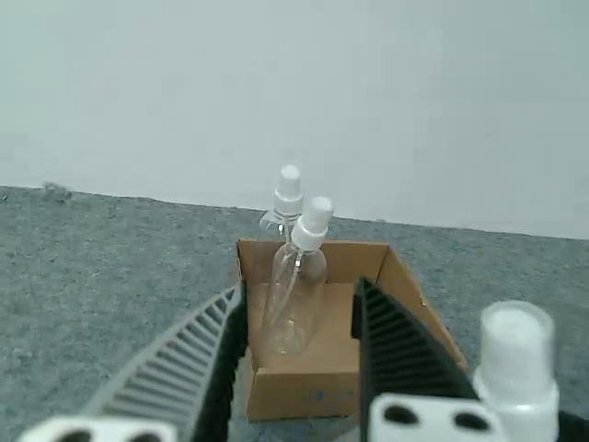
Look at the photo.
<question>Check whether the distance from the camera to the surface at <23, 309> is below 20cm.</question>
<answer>nope</answer>
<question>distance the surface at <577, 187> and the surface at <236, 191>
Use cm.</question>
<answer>53.7cm</answer>
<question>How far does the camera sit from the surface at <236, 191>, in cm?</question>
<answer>60.9cm</answer>
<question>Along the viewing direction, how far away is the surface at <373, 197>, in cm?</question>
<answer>63.5cm</answer>
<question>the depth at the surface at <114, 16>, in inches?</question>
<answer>18.6in</answer>
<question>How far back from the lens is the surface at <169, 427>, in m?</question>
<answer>0.072m</answer>
